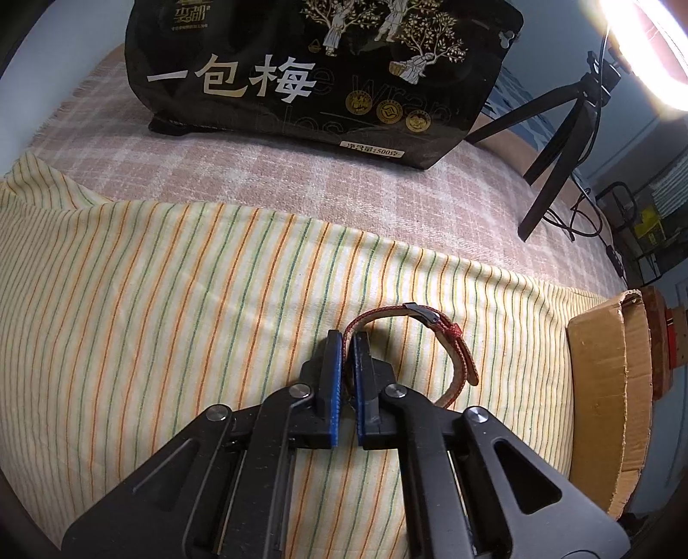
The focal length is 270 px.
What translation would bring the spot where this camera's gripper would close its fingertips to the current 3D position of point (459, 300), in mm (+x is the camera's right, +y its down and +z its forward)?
(71, -17, 21)

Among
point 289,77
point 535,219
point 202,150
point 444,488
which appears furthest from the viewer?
point 535,219

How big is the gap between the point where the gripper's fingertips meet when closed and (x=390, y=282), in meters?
0.04

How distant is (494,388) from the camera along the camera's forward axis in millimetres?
136

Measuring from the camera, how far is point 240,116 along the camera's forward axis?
0.14 metres

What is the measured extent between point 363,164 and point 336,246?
7.6 cm

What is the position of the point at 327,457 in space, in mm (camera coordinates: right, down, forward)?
(-8, 86, 101)

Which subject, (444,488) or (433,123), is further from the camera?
(433,123)

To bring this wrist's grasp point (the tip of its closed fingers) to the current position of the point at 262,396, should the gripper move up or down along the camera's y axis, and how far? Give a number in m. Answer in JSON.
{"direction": "down", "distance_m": 0.020}

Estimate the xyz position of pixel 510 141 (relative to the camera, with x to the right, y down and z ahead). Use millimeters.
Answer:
(242, -191, 298)

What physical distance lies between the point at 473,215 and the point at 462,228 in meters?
0.02

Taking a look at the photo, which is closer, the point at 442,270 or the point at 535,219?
the point at 442,270

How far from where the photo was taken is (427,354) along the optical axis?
0.438 feet

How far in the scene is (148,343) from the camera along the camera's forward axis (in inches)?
3.73

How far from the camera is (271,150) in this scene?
6.31 inches

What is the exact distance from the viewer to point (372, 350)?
12.7cm

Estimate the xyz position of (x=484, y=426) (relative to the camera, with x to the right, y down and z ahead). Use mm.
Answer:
(39, 43, 57)

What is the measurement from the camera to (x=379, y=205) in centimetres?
16.6

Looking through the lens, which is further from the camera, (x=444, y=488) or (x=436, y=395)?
(x=436, y=395)

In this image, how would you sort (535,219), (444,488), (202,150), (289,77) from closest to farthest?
(444,488) < (289,77) < (202,150) < (535,219)

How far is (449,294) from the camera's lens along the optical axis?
5.99 inches

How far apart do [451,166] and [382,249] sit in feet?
0.42

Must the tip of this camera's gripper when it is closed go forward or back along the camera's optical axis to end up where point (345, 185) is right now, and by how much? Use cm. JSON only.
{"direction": "forward", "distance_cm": 3.4}

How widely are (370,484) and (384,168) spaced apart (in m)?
0.20

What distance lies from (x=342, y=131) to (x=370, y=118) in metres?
0.02

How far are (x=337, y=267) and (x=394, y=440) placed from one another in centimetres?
9.1

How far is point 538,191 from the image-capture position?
26.7 cm
